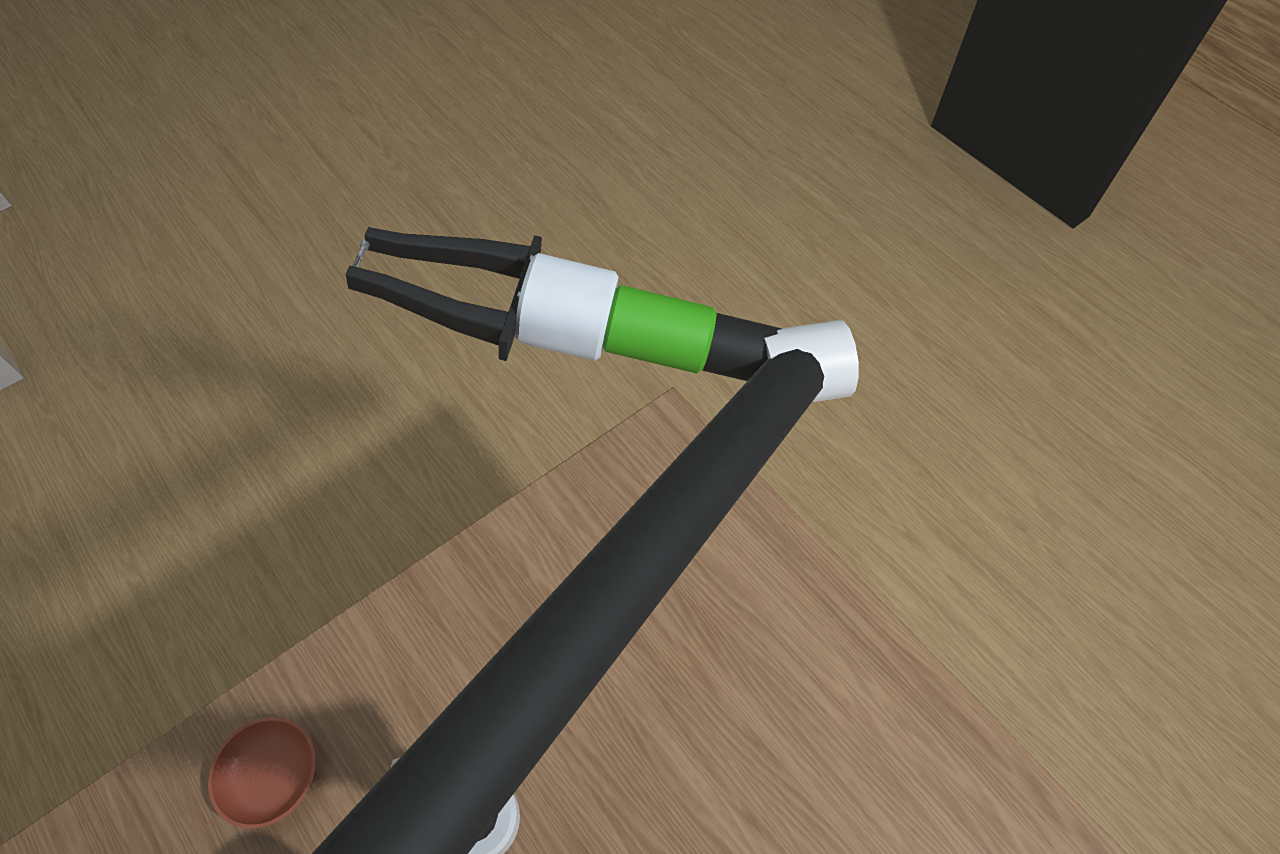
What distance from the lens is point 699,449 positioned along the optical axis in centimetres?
49.4

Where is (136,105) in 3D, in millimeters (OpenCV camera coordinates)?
(-1333, -851, 2315)

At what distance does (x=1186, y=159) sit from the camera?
224.7 centimetres

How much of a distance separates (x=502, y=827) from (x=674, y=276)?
4.875 feet

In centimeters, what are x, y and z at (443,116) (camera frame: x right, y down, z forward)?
(-51.8, -81.8, 230.4)

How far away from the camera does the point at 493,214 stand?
2.130 metres

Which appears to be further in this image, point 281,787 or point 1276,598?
point 1276,598

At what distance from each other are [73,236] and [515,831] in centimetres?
199.1

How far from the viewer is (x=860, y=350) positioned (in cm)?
193.6

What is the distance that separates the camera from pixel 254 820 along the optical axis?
75.5 centimetres

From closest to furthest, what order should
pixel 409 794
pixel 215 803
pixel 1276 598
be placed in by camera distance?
pixel 409 794 → pixel 215 803 → pixel 1276 598

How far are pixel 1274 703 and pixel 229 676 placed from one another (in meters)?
1.865

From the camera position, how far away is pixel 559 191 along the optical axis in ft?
7.123

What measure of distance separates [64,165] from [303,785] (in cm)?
207.8

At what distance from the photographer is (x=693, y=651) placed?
2.777 ft

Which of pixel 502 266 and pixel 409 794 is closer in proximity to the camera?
pixel 409 794

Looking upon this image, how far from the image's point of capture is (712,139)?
2.269m
